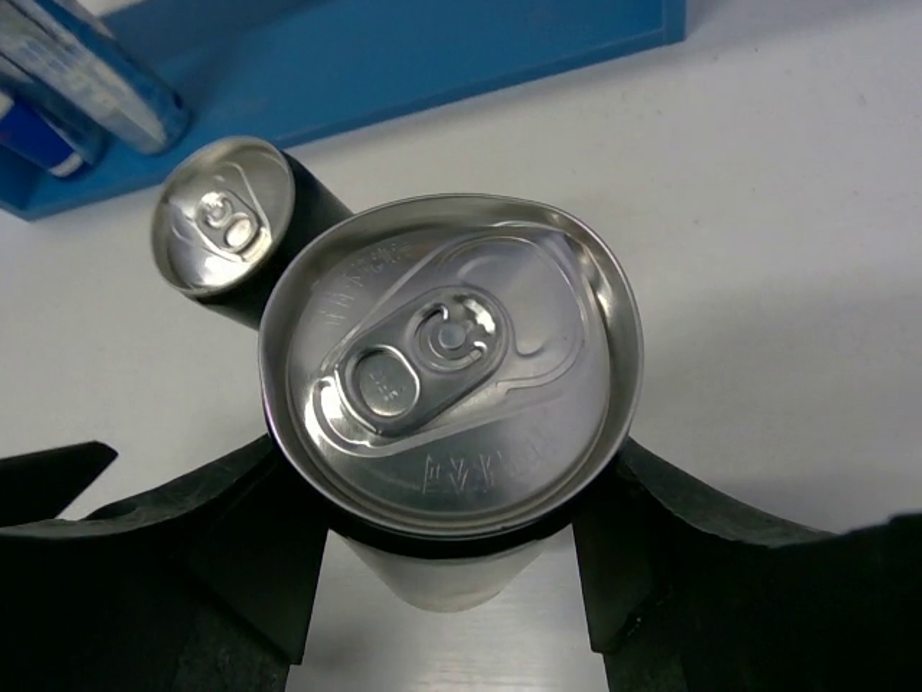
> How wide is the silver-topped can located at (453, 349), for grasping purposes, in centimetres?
5.9 centimetres.
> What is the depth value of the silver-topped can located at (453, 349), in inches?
3.4 inches.
